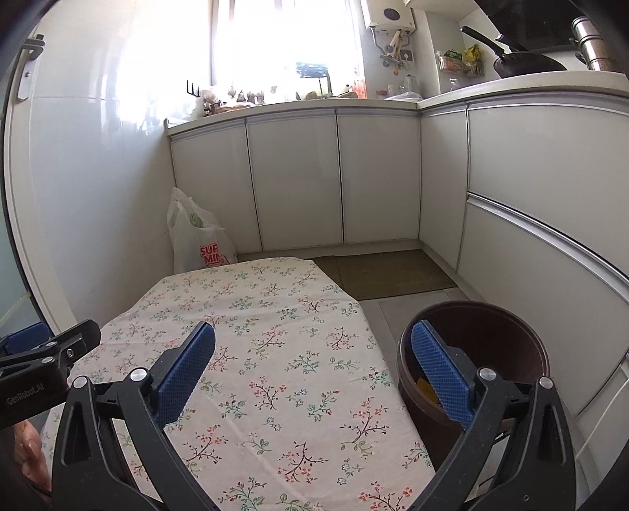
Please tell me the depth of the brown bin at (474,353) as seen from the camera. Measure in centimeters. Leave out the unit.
38.1
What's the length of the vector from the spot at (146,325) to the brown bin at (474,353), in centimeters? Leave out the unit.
69.5
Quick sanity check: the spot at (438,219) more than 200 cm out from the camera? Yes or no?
no
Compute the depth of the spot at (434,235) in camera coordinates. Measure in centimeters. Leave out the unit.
102.1
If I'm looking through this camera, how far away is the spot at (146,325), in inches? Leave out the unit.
16.8
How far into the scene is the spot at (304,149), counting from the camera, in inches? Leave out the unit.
39.5
